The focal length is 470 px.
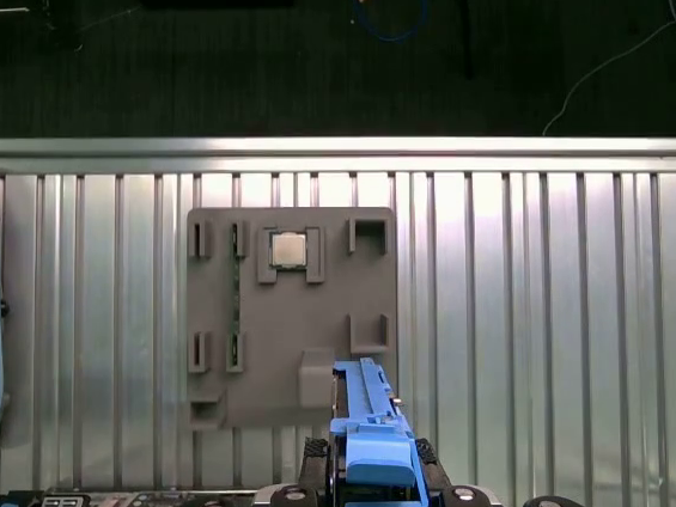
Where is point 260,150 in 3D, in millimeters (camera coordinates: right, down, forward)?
(-79, -105, 484)

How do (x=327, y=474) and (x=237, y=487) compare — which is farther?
(x=237, y=487)

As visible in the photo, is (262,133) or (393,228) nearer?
(393,228)

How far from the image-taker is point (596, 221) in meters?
0.49

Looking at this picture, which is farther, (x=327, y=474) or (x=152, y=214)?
(x=152, y=214)

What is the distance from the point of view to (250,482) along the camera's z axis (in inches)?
18.35

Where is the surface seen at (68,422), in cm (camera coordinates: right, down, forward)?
(-26.8, 16.9, 46.6)

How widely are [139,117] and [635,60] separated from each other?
1.42 meters

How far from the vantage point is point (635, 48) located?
53.35 inches

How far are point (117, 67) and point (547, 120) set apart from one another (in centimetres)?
120.4

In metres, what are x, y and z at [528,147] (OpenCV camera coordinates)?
(0.198, -0.110, 0.491)

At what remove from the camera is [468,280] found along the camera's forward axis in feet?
1.59

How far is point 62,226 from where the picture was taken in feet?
1.56

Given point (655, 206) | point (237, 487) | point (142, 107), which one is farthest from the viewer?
point (142, 107)

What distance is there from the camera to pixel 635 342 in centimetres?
48.6

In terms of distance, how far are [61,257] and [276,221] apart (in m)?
0.22

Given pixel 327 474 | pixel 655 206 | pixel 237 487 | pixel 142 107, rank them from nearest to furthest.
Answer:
1. pixel 327 474
2. pixel 237 487
3. pixel 655 206
4. pixel 142 107

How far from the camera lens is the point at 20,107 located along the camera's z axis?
1.29 m

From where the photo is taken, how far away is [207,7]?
1314mm

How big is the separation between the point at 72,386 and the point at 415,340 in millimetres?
347

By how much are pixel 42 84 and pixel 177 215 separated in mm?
1120

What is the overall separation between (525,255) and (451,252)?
7.8 cm

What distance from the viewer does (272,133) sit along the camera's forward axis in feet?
4.26
